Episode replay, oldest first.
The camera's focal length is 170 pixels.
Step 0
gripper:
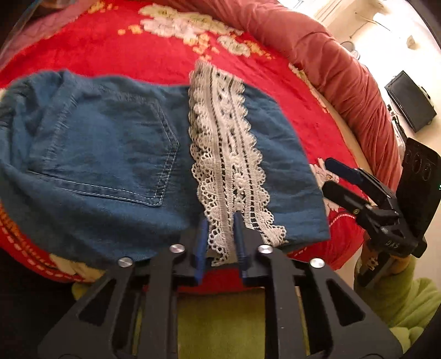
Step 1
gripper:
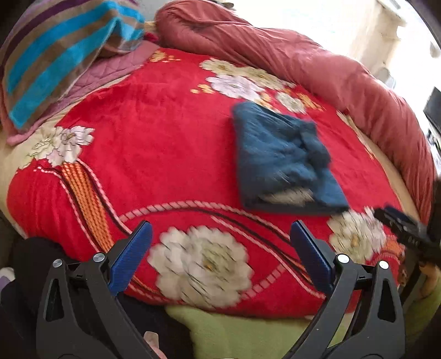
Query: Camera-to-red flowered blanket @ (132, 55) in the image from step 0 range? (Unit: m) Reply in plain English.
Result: I'd say 0.180 meters.
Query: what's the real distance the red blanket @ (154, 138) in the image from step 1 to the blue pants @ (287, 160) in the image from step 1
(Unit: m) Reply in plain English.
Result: About 0.185 meters apart.
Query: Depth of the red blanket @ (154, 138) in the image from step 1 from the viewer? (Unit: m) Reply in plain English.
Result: Looks like 0.234 meters.
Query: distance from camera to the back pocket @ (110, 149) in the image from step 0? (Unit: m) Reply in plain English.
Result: That's 0.102 meters.
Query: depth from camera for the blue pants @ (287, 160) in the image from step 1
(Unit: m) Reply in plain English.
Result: Estimated at 0.193 meters.
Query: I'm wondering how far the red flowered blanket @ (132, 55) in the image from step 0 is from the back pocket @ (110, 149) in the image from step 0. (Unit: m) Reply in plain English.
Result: I get 0.187 meters.
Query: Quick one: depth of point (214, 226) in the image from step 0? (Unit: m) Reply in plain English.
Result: About 0.114 meters from the camera.
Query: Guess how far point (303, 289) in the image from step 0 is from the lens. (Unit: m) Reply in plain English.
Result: Point (303, 289) in the image from step 0 sits about 0.061 meters away.
